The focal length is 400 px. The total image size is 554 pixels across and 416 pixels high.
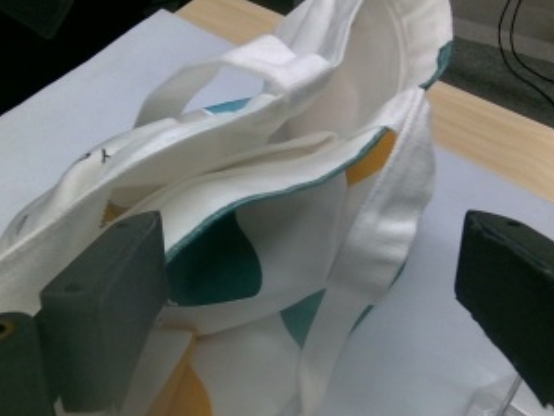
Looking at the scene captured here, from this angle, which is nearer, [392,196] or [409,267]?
[392,196]

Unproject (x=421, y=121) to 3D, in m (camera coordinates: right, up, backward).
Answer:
(0.053, 0.032, -0.146)

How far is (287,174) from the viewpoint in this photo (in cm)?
13.9

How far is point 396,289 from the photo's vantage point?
299mm

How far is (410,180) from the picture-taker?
14.7cm

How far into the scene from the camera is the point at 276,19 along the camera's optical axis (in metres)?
0.501

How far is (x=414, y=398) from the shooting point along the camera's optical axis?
0.259 meters

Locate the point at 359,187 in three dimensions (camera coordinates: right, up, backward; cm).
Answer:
(3.2, 0.8, -15.7)

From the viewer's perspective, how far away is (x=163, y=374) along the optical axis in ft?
0.720

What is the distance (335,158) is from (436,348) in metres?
0.195

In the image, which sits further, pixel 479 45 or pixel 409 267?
pixel 479 45

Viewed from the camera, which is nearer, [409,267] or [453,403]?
[453,403]

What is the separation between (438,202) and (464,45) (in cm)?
126.9

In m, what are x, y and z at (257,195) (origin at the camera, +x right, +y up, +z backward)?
(-0.006, 0.004, -0.117)

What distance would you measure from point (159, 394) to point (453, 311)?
20.4cm

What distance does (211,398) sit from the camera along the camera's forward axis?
25.8 cm

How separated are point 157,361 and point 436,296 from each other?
197mm

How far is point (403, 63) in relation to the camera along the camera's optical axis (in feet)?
0.637

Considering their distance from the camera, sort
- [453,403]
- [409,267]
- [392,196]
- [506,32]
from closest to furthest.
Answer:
[392,196] → [453,403] → [409,267] → [506,32]

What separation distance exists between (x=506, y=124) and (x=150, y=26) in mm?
428

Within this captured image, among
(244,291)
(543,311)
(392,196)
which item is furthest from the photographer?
(244,291)

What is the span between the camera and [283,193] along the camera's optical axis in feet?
0.431

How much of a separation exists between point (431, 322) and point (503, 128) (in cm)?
22.4
